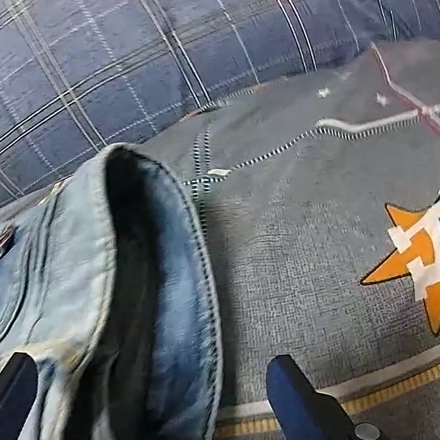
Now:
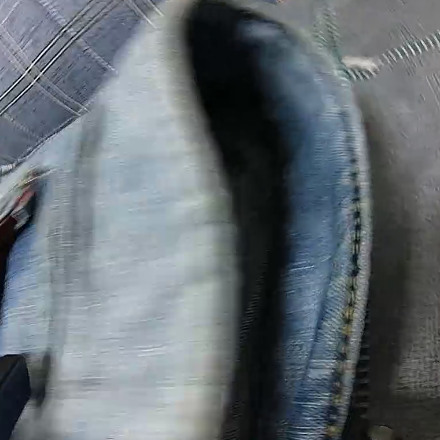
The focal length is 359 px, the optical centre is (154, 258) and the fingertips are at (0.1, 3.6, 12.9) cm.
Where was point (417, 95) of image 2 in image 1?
[247, 191]
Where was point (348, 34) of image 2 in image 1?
[217, 151]
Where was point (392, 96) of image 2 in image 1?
[232, 192]
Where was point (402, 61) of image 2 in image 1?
[244, 169]
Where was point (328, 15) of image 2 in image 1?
[206, 138]
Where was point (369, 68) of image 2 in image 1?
[223, 174]
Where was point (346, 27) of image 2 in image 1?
[217, 146]
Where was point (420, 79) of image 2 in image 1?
[252, 180]
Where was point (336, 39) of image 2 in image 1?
[209, 155]
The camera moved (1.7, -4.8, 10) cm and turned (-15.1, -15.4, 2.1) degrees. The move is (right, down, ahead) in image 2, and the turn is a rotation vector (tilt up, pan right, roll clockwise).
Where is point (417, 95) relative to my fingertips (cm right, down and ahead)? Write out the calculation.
In image 1: (247, 191)
Lens distortion: too large to triangulate
Depth ≈ 11.6 cm
Right of the camera ≈ 11.8 cm
Down from the camera ≈ -7.3 cm
Offset = (right, down, depth) − fingertips = (11.8, -7.3, 11.6) − (0.1, 3.6, 12.9) = (11.7, -10.9, -1.3) cm
Between the fingers? no
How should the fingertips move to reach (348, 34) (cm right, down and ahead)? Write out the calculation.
In image 1: (217, 151)
Lens distortion: too large to triangulate
Depth ≈ 16.2 cm
Right of the camera ≈ 11.8 cm
Down from the camera ≈ -13.6 cm
Offset = (right, down, depth) − fingertips = (11.8, -13.6, 16.2) − (0.1, 3.6, 12.9) = (11.7, -17.2, 3.3) cm
Between the fingers? no
